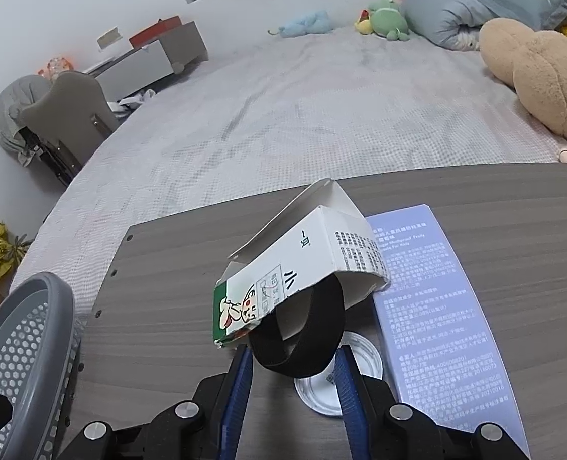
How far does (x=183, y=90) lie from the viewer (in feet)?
3.593

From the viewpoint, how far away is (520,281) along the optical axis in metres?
0.132

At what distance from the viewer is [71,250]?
51.6cm

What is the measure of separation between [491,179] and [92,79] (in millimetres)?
1341

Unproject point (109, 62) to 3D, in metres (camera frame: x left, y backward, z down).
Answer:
(1.012, -1.407, -1.027)

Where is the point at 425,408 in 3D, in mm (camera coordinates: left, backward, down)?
(-49, -84, 59)

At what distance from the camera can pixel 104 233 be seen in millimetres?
503

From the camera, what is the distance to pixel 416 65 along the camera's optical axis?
0.672 metres

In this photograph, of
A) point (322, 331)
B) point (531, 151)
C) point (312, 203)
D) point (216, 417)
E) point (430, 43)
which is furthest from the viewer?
point (430, 43)

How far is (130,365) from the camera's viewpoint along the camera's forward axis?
0.560ft

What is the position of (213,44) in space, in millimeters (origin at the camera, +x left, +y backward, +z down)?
(380, -1439, -1026)

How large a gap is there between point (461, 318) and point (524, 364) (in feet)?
0.173

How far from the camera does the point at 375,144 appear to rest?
44.1cm

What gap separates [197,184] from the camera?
0.500 meters

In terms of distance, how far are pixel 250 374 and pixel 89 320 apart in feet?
0.621

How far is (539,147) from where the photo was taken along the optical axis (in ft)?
1.143

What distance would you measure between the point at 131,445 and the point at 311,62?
99.4 centimetres

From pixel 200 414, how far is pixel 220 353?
9.5 centimetres

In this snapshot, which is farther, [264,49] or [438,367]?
[264,49]

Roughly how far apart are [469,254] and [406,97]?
49.1cm

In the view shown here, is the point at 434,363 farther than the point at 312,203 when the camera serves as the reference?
No

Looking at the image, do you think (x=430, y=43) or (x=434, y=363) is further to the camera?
(x=430, y=43)

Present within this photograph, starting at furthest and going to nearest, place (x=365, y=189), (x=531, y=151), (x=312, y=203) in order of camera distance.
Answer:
(x=531, y=151), (x=365, y=189), (x=312, y=203)
